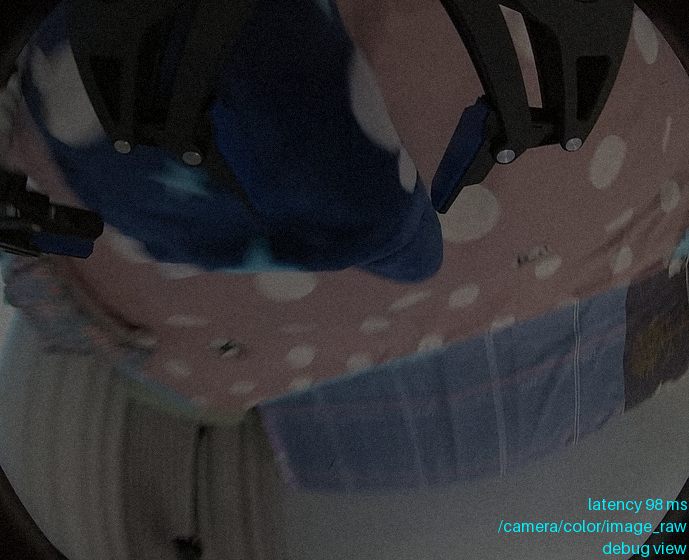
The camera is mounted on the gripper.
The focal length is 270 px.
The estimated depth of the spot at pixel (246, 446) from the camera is 1119 mm.
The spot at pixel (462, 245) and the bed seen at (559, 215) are 131 mm apart.
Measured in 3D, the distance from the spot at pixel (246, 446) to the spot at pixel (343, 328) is 1090 mm.
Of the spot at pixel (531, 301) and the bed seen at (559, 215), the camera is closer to the bed seen at (559, 215).
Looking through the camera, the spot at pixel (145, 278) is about 259 mm away.
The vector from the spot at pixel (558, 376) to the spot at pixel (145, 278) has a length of 1030 mm.
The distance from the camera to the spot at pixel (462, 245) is 257 mm.
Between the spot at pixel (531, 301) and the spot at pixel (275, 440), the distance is 1118 mm.
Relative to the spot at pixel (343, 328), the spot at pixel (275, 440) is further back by 438 mm.
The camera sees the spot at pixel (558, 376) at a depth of 600 mm.
